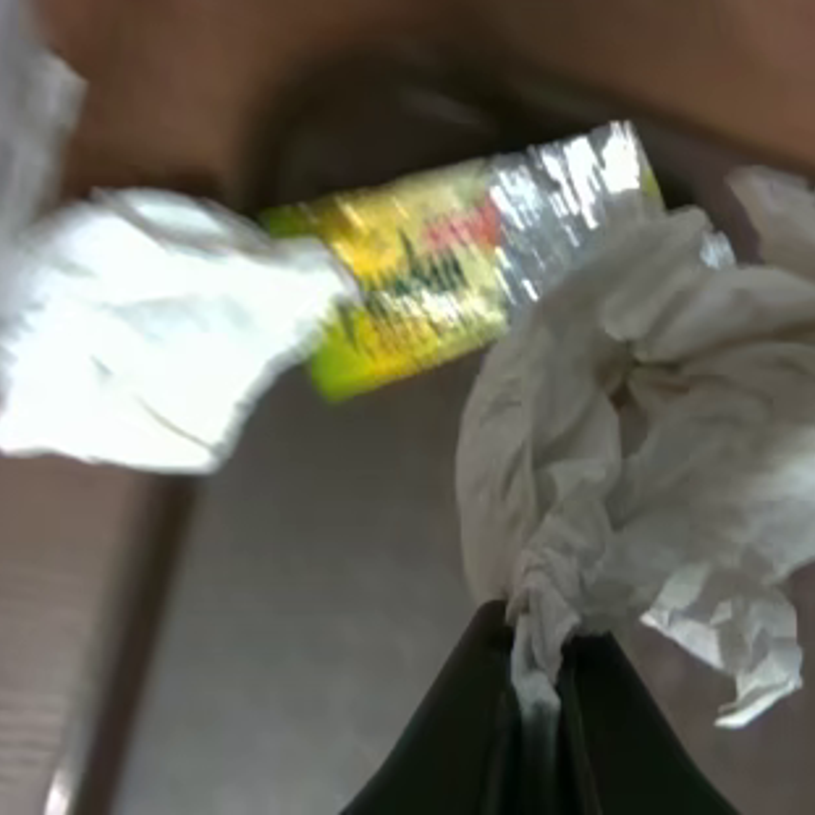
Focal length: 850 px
Depth of the white tissue located at <169, 307> from the viewer (inches)? -> 8.7 inches
Can you tell whether the white tissue located at <169, 307> is broader than 1.5 inches? -> Yes
What's the distance from my viewpoint to the yellow-green snack wrapper (inches)? -> 10.2 inches
